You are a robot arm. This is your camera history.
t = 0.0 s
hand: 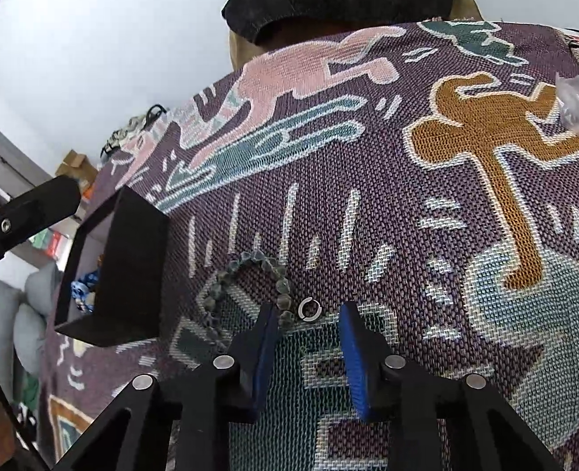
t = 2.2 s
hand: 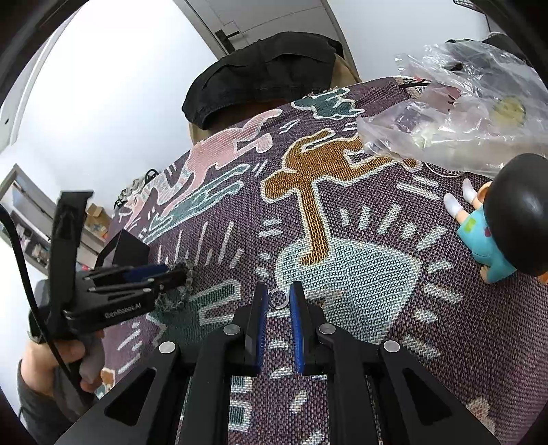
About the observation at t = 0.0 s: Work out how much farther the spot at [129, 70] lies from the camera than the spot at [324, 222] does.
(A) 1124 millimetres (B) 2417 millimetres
(A) 1124 millimetres

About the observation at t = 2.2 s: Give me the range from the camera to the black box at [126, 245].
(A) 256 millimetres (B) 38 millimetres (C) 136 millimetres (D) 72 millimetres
(A) 256 millimetres

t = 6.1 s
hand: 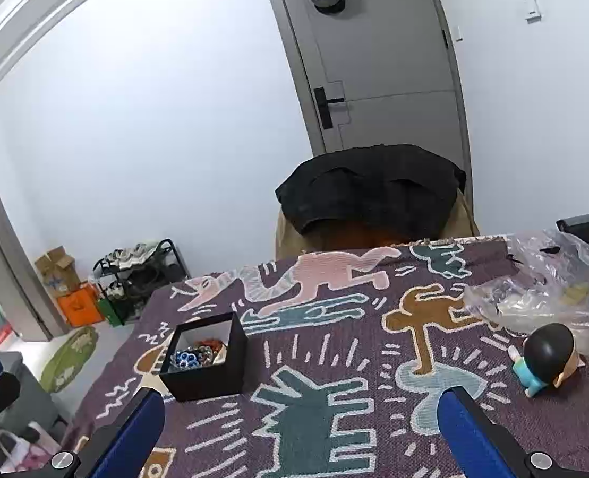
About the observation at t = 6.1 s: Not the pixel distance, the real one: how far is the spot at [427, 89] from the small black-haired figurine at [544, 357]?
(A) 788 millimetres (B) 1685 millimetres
(B) 1685 millimetres

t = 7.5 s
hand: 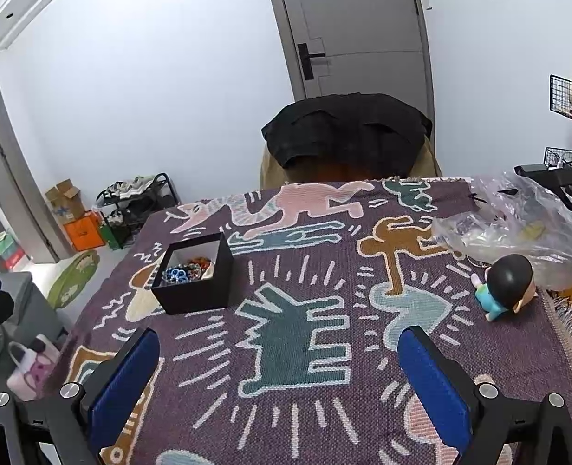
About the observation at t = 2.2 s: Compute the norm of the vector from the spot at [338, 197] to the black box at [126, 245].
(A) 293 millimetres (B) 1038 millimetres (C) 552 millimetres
(A) 293 millimetres

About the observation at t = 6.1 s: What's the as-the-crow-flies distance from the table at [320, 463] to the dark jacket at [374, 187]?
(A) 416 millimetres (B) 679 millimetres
(B) 679 millimetres

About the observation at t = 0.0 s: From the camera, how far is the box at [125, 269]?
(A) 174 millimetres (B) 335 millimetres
(A) 174 millimetres

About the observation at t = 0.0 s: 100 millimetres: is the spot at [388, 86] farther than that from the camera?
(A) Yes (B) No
(A) Yes

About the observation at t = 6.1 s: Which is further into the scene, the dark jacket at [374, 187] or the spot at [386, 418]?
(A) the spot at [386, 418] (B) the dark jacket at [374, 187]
(B) the dark jacket at [374, 187]

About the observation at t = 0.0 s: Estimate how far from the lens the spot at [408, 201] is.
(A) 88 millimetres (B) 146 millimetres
(B) 146 millimetres

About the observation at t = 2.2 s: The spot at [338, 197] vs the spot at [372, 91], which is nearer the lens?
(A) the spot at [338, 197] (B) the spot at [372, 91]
(A) the spot at [338, 197]

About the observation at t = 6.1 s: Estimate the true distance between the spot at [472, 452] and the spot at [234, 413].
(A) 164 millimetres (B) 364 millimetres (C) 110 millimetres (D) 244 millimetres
(B) 364 millimetres

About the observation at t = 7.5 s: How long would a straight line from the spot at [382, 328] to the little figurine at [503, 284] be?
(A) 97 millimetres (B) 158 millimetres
(B) 158 millimetres

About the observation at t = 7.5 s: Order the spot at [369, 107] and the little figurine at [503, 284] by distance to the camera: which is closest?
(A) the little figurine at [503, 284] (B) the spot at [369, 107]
(A) the little figurine at [503, 284]

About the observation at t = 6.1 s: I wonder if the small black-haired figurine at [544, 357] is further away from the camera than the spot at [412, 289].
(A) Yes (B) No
(B) No

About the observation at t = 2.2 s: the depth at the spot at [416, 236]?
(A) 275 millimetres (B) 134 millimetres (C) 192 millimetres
(B) 134 millimetres

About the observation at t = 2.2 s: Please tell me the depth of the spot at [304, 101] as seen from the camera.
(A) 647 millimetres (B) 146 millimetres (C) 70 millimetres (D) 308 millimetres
(D) 308 millimetres

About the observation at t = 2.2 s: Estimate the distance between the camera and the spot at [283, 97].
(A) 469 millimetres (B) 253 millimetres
(A) 469 millimetres

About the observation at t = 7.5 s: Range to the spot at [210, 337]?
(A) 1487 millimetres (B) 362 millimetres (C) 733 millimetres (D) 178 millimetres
(B) 362 millimetres

